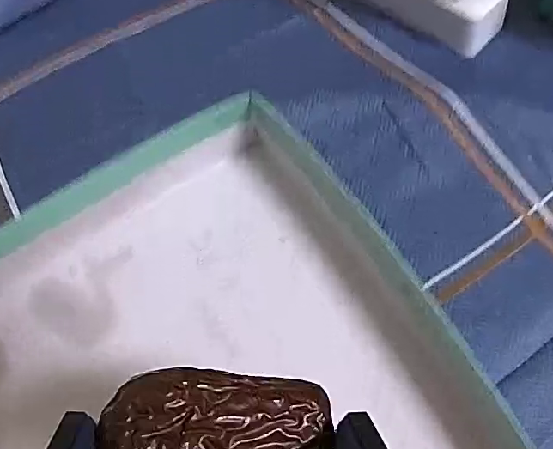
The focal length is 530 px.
point (18, 12) depth value: 31.4 centimeters
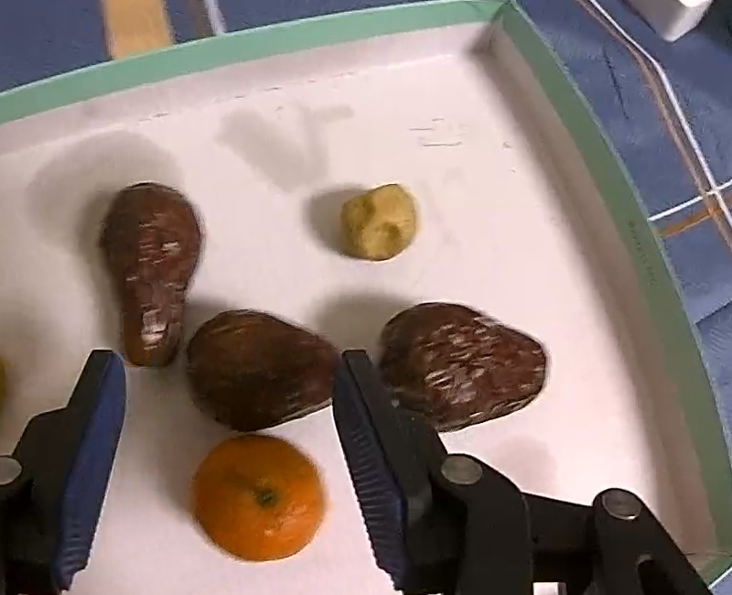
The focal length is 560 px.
point (39, 42) depth value: 19.4 centimeters
